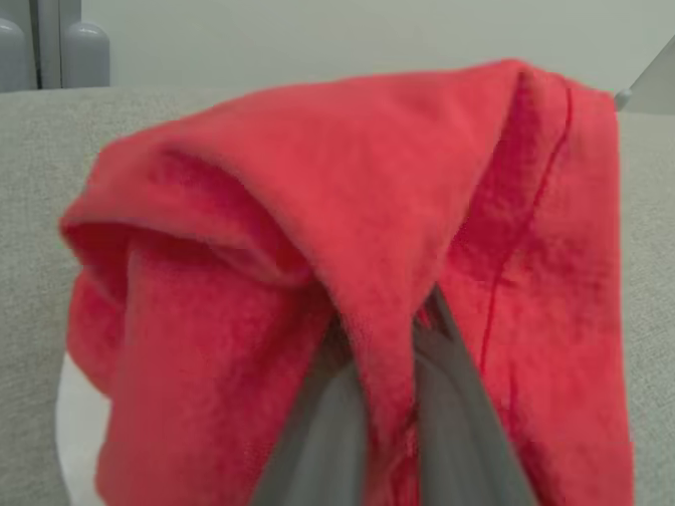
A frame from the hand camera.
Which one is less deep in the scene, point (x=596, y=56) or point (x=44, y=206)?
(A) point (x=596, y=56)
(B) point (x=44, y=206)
(B) point (x=44, y=206)
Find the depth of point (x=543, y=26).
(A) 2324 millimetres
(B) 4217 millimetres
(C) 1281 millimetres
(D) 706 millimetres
(D) 706 millimetres
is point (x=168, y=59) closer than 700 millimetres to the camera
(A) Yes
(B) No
(A) Yes
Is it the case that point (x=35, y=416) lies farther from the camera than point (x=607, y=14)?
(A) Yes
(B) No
(B) No
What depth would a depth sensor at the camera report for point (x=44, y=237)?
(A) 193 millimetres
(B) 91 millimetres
(A) 193 millimetres
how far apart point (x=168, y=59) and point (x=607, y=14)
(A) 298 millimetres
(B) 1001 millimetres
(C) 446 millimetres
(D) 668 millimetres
(D) 668 millimetres
